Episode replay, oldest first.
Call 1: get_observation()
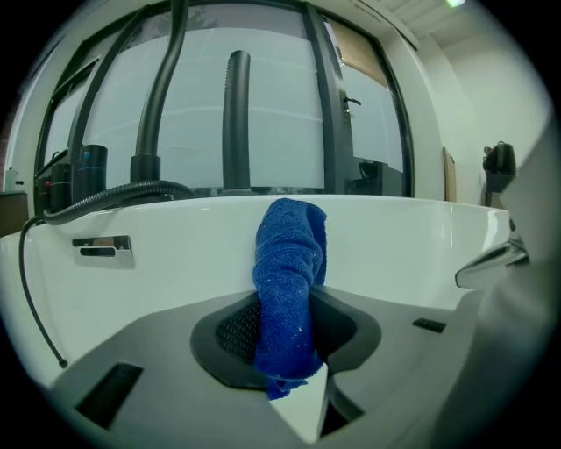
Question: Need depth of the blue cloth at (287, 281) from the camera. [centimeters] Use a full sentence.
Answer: Measured from the camera, the blue cloth at (287, 281) is 8.7 cm away.

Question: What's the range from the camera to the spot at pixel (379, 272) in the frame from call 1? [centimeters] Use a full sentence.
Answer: Judging by eye, the spot at pixel (379, 272) in the frame from call 1 is 14.2 cm from the camera.

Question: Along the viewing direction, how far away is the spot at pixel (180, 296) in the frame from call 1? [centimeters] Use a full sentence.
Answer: Measured from the camera, the spot at pixel (180, 296) in the frame from call 1 is 8.2 cm away.

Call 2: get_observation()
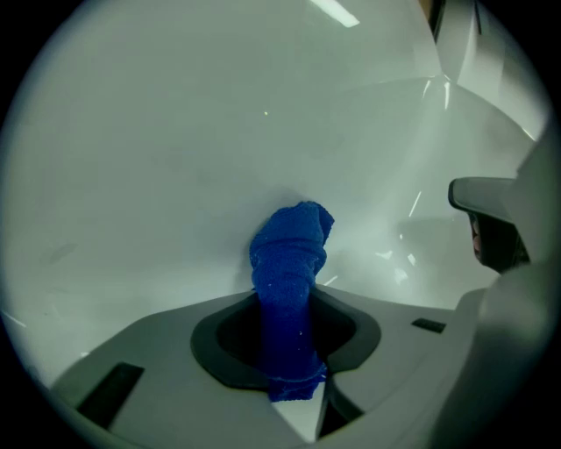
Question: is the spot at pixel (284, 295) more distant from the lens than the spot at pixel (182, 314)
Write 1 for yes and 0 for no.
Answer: 1

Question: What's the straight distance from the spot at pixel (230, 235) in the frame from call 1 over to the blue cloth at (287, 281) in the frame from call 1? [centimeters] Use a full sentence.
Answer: The vector from the spot at pixel (230, 235) in the frame from call 1 to the blue cloth at (287, 281) in the frame from call 1 has a length of 5.3 cm.

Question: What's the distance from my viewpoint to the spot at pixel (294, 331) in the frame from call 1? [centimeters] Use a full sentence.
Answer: The distance from the camera to the spot at pixel (294, 331) in the frame from call 1 is 7.5 cm.

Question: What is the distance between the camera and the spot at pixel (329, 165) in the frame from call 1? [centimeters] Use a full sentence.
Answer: The camera is separated from the spot at pixel (329, 165) in the frame from call 1 by 63.6 cm.

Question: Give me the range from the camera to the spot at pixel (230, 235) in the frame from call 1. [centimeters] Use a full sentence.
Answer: The camera is separated from the spot at pixel (230, 235) in the frame from call 1 by 9.4 cm.

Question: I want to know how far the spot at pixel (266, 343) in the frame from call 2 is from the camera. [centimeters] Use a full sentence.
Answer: Measured from the camera, the spot at pixel (266, 343) in the frame from call 2 is 6.5 cm away.

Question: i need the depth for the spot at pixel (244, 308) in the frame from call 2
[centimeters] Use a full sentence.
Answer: The depth of the spot at pixel (244, 308) in the frame from call 2 is 6.3 cm.

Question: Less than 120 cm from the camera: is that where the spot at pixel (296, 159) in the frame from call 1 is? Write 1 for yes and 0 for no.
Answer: 1

